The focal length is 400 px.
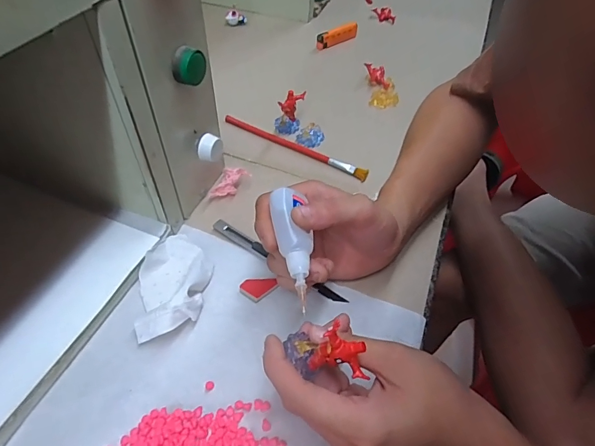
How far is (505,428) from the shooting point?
25.3 centimetres

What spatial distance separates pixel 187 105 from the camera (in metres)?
0.350

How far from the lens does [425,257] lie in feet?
1.273

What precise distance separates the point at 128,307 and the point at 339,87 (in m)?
0.420

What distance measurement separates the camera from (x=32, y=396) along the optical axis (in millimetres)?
280

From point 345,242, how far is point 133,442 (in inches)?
8.47

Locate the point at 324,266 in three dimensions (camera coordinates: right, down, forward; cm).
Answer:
(2.0, 3.3, 30.2)

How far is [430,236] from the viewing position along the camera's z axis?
407 mm

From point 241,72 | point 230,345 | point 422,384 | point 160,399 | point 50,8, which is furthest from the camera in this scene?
point 241,72

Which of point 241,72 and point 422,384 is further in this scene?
point 241,72

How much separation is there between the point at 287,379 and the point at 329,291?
0.130 meters

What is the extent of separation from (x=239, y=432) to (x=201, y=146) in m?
0.240

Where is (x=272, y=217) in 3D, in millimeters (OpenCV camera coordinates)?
(-18, -4, 291)

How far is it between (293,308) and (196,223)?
5.36 inches

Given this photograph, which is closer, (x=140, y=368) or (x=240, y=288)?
(x=140, y=368)

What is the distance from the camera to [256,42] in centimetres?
68.2

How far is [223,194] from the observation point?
1.397ft

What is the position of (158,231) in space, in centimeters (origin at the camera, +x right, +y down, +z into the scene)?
(-12.9, 0.8, 37.1)

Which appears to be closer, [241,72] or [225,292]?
[225,292]

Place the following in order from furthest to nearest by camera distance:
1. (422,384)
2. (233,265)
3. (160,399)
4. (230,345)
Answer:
(233,265) > (230,345) > (160,399) > (422,384)

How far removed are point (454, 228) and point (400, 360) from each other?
0.391 metres

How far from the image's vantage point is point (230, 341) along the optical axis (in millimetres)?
327

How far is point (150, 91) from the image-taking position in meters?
0.299
